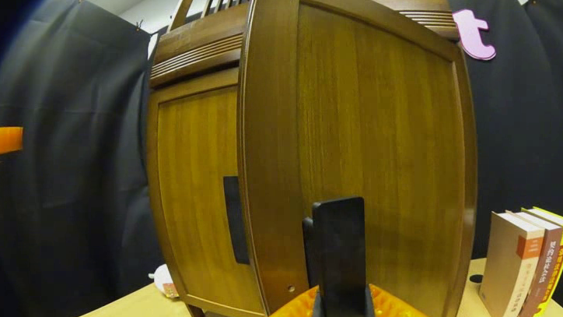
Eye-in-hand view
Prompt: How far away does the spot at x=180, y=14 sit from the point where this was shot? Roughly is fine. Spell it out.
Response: fifty centimetres

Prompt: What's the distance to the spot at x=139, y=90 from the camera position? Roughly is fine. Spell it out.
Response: one hundred six centimetres

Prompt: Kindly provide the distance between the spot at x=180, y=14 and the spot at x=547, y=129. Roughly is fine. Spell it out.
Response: one hundred thirty-two centimetres

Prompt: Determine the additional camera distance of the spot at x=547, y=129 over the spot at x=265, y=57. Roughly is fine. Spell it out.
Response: thirty-nine centimetres

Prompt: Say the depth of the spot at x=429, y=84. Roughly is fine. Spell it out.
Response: twenty-two centimetres

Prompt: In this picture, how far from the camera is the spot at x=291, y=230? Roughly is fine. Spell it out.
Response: fourteen centimetres

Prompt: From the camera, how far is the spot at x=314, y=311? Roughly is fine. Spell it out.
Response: ten centimetres

